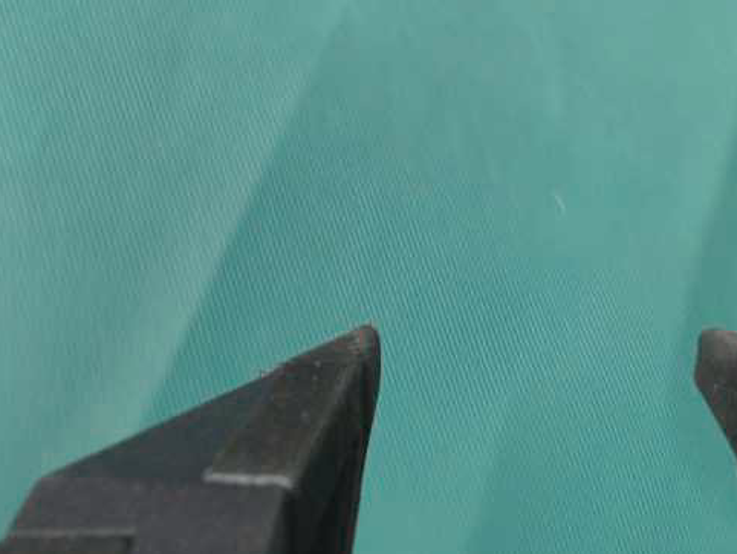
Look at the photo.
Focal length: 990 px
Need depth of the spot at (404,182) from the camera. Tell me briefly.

27.1 centimeters from the camera.

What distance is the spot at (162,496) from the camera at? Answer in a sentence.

I'd say 8.4 centimeters.

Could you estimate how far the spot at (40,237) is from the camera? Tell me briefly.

Estimated at 24.0 centimeters.

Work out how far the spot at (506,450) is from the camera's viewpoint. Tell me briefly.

Estimated at 25.9 centimeters.

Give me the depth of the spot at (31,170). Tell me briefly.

24.4 centimeters from the camera.

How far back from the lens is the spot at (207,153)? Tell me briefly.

Approximately 25.8 centimeters.

